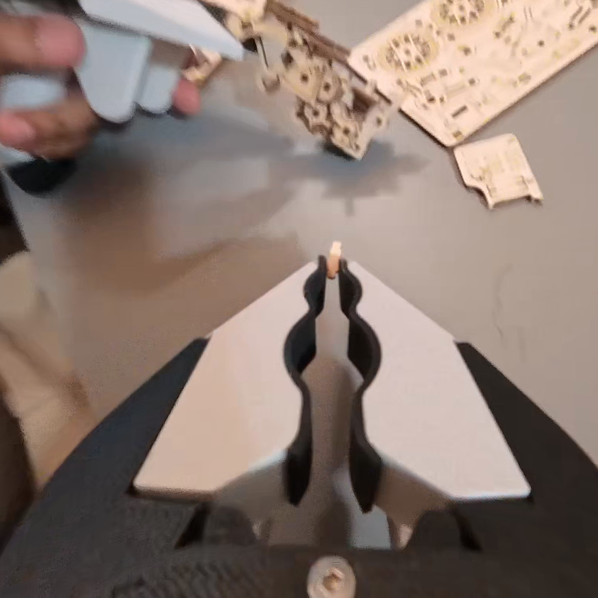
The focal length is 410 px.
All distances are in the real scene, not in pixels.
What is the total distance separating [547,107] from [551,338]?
115 millimetres

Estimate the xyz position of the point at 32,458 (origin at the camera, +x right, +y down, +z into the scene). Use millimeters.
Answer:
(-150, 91, 252)

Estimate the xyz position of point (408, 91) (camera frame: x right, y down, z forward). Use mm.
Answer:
(59, -108, 210)

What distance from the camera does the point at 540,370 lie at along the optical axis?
0.476 ft

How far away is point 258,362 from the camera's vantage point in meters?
0.09

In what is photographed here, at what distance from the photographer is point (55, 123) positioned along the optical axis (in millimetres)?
221

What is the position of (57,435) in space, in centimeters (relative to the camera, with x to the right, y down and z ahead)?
(-14.0, 8.1, 25.9)

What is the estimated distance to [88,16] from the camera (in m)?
0.18

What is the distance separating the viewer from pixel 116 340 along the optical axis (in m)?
0.20

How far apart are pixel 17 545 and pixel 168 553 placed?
0.070 ft

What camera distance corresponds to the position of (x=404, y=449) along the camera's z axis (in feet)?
0.23

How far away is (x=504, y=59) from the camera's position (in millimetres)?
201

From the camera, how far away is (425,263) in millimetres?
174

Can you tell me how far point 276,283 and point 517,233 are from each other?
0.11 metres

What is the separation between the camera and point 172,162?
0.796 feet
